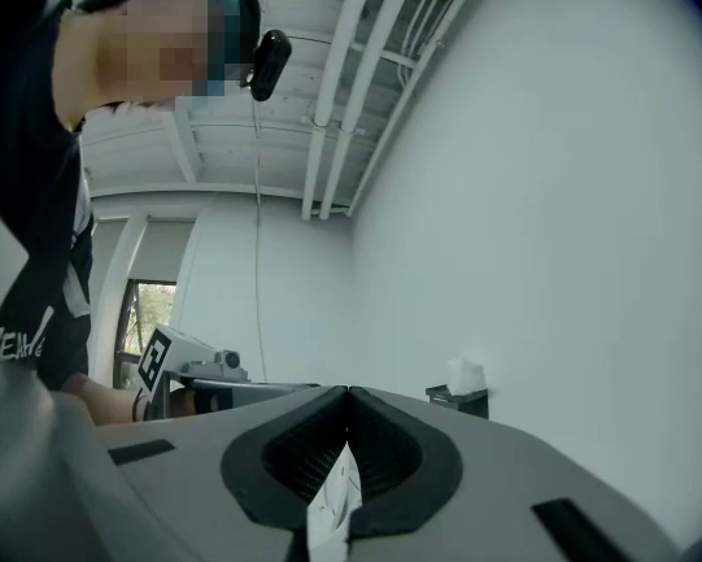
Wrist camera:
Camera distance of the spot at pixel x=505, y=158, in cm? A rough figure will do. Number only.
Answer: 46
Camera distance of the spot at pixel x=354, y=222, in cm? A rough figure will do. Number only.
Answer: 194
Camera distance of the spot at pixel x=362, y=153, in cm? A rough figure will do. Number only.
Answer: 169
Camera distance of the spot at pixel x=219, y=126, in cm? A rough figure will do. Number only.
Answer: 125
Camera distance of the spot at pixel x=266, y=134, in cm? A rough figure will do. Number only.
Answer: 141
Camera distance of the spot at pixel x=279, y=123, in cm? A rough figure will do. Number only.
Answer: 134
